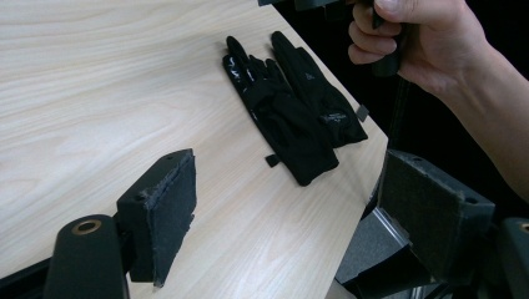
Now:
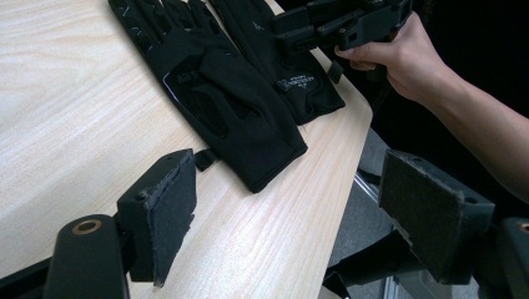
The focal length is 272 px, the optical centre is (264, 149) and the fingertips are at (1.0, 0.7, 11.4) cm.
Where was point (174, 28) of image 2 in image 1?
[258, 78]
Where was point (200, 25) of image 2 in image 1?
[272, 76]
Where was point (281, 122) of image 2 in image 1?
[321, 143]
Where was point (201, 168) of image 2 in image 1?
[271, 166]
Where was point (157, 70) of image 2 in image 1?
[248, 103]
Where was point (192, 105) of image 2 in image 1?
[267, 126]
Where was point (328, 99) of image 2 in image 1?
[355, 131]
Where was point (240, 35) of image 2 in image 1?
[296, 83]
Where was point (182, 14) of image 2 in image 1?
[261, 69]
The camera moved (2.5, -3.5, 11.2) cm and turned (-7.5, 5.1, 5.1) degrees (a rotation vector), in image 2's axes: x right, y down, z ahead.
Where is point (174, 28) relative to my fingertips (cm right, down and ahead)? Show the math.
In image 1: (258, 78)
Lens distortion: small
Without the rotation = (258, 78) rotated by (7.5, -5.1, -5.1) degrees = (225, 40)
Parallax in x = 225 − 174 = 51 px
Pixels from centre = 225 − 264 = -39 px
Depth = (focal length × move right − pixels from centre × move ahead) / parallax = (272 × 2.5 − (-39) × 11.2) / 51 = (680 − (-436.8)) / 51 = 1116.8 / 51 = 21.9 cm
Right of the camera ≈ -7.4 cm
Down from the camera ≈ -9.9 cm
Offset = (right, down, depth) − fingertips = (-7.4, -9.9, 21.9) − (1.0, 0.7, 11.4) = (-8.4, -10.6, 10.5) cm
Between the fingers? no
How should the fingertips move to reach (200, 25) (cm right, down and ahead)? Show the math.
In image 1: (272, 76)
Lens distortion: small
Without the rotation = (272, 76) rotated by (7.5, -5.1, -5.1) degrees = (239, 37)
Parallax in x = 239 − 200 = 39 px
Pixels from centre = 239 − 264 = -25 px
Depth = (focal length × move right − pixels from centre × move ahead) / parallax = (272 × 2.5 − (-25) × 11.2) / 39 = (680 − (-280)) / 39 = 960 / 39 = 24.6 cm
Right of the camera = (x − centre x) × depth / focal length = (200 − 264) × 24.6 / 272 = -5.8 cm
Down from the camera = (y − centre y) × depth / focal length = (25 − 149) × 24.6 / 272 = -11.2 cm
Offset = (right, down, depth) − fingertips = (-5.8, -11.2, 24.6) − (1.0, 0.7, 11.4) = (-6.8, -11.9, 13.2) cm
Between the fingers? no
